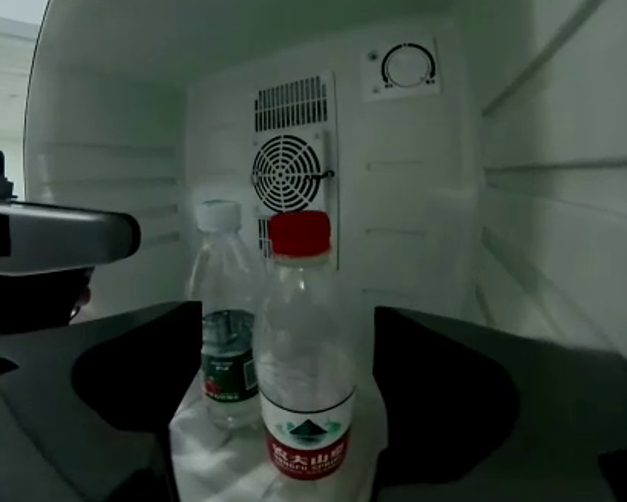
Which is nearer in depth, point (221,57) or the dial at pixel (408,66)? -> dial at pixel (408,66)
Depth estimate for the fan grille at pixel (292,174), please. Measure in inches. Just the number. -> 8
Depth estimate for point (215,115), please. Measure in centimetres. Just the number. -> 24
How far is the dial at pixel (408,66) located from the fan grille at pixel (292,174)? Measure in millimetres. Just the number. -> 141
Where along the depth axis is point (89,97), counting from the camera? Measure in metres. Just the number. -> 0.14
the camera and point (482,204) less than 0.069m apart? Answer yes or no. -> No
